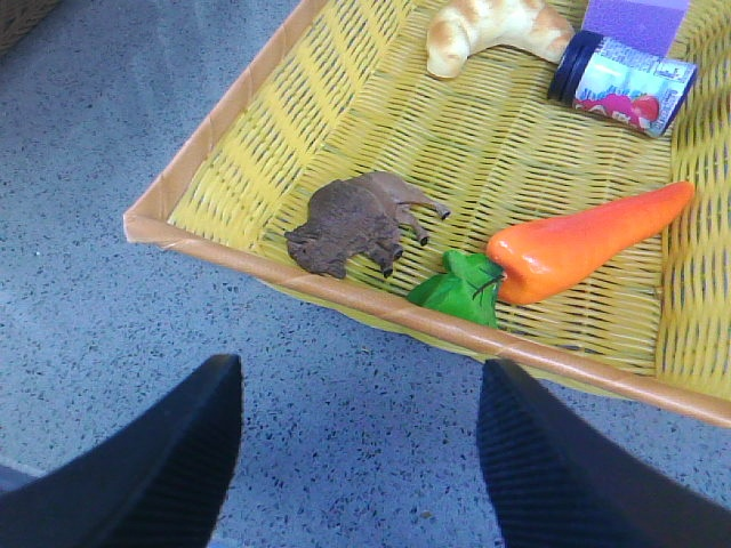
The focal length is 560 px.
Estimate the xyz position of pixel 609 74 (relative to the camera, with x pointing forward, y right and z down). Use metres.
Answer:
(0.358, 0.156, -0.117)

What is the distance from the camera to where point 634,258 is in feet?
1.050

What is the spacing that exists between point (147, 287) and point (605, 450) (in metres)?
0.283

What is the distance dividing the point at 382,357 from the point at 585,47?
0.241m

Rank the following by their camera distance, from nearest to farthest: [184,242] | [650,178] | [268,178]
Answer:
[184,242]
[268,178]
[650,178]

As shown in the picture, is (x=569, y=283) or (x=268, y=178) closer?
(x=569, y=283)

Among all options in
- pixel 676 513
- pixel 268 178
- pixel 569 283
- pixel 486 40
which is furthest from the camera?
pixel 486 40

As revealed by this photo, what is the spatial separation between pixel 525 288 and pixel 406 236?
7.7 cm

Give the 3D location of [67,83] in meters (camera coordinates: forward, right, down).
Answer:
(0.414, -0.214, -0.129)

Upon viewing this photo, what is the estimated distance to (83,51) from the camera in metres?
0.434

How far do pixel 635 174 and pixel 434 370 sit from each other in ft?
0.623

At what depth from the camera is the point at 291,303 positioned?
0.313m

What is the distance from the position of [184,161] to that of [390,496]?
182 millimetres

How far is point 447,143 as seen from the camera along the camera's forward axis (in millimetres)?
374

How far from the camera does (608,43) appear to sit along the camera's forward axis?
362 millimetres

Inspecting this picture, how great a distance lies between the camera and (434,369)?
291mm

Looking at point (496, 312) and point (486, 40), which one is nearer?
point (496, 312)

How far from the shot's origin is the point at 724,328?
25.9cm

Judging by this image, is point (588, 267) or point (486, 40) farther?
point (486, 40)

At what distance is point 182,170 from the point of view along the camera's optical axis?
0.267 m

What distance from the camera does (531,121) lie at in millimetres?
387

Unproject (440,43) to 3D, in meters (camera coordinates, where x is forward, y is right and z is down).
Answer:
(0.396, 0.055, -0.152)

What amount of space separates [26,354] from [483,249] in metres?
0.252
